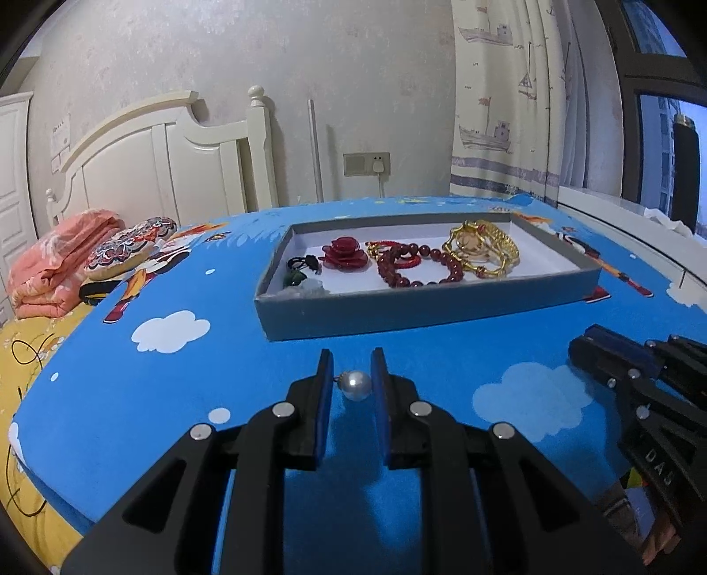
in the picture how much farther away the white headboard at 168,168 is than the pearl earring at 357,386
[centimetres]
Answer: 73.7 centimeters
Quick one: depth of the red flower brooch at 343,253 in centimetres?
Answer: 25.2 centimeters
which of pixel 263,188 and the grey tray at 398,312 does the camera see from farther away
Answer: pixel 263,188
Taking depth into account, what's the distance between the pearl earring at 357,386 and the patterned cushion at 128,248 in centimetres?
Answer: 82.1 centimeters
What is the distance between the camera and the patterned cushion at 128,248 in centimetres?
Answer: 58.5 centimeters
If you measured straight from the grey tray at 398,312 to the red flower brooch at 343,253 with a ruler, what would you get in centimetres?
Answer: 10.1 centimeters
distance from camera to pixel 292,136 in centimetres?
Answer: 88.5 centimeters
